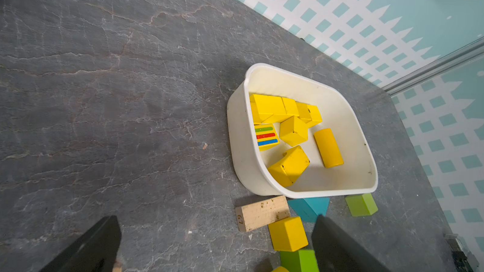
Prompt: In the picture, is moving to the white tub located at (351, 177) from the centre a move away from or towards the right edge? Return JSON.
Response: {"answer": "towards"}

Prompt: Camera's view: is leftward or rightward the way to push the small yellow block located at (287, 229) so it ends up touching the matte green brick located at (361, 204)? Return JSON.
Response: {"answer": "rightward"}

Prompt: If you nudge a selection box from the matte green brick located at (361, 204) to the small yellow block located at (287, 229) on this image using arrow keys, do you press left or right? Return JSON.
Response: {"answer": "left"}

